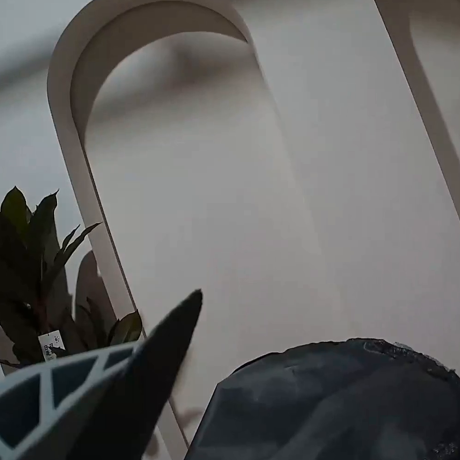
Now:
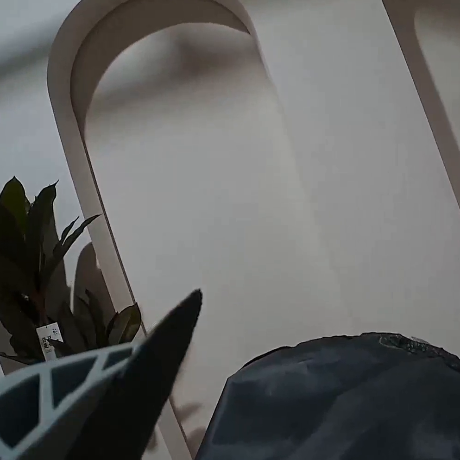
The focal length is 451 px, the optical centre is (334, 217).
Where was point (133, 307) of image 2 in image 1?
[134, 315]
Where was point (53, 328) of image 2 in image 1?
[55, 335]
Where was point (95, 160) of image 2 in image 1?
[95, 169]
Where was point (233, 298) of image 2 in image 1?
[234, 301]
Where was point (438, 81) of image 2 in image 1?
[434, 86]
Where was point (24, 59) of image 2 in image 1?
[24, 70]
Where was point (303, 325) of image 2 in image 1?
[303, 330]
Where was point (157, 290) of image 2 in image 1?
[157, 297]
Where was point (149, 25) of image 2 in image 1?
[148, 34]
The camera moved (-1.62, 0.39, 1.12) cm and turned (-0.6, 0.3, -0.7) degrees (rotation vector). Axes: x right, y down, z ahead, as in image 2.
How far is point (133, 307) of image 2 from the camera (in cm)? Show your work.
In image 1: (134, 315)
Lens distortion: small
Without the rotation = (134, 315) rotated by (0.6, -0.3, 0.7) degrees = (130, 308)
Parallax in x = 130 - 133 = -3 px, too small to triangulate
Estimated depth ≈ 145.5 cm
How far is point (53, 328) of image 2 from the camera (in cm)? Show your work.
In image 1: (55, 335)
Lens distortion: too large to triangulate
Estimated depth ≈ 137.6 cm
